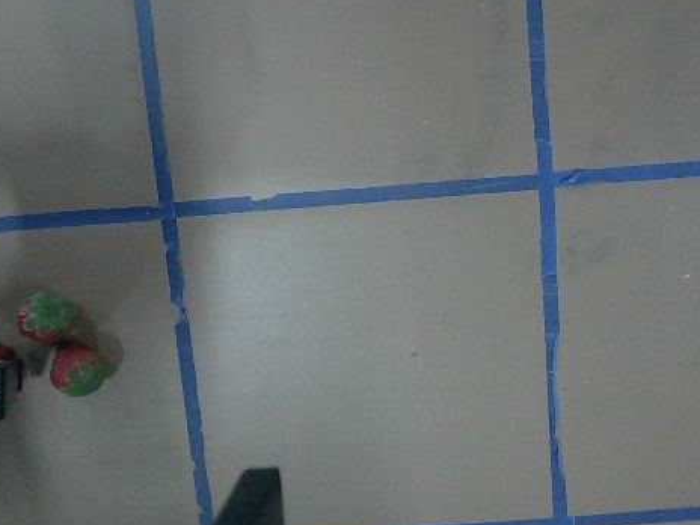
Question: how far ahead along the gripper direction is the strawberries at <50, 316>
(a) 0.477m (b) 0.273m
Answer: b

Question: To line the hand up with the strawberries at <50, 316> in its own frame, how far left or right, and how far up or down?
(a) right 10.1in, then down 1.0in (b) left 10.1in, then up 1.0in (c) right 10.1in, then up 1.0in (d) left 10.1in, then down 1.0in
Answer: d

